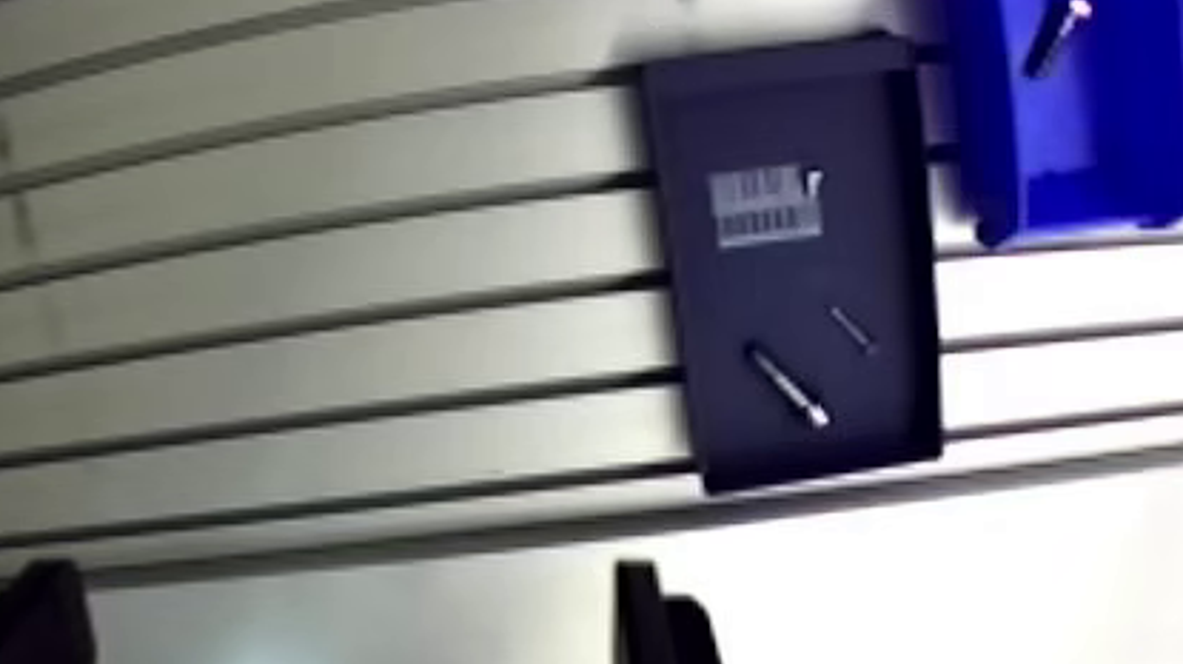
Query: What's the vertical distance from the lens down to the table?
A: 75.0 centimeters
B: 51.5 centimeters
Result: B
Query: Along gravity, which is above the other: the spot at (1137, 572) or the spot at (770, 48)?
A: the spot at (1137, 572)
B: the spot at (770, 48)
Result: B
